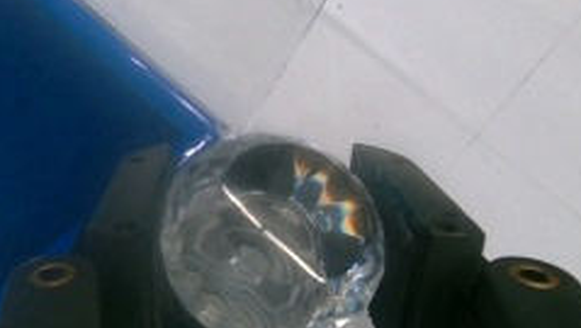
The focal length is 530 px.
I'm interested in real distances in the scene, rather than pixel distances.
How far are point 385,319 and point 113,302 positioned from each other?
0.044 meters

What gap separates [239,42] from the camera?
7.31 inches

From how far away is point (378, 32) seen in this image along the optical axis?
0.203m

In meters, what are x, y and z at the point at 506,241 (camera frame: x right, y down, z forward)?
(0.066, 0.024, 0.172)

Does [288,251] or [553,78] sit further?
[553,78]

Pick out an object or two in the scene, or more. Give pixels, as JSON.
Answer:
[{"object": "clear faceted stamp knob", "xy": [268, 241]}]

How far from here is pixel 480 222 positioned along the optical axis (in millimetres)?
173

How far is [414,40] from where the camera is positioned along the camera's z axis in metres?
0.206

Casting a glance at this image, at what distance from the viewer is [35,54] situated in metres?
0.146

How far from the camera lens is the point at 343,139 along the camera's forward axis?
0.176m

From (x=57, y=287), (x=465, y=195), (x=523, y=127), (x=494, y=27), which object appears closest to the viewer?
(x=57, y=287)

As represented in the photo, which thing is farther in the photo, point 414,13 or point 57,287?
point 414,13

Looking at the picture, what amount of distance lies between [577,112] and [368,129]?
82mm

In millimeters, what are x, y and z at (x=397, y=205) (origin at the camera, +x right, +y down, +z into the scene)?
(17, 7, 87)

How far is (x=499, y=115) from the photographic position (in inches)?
7.78

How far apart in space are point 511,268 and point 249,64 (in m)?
0.124

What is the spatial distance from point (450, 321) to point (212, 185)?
4.2 cm

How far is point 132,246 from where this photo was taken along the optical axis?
0.073 meters
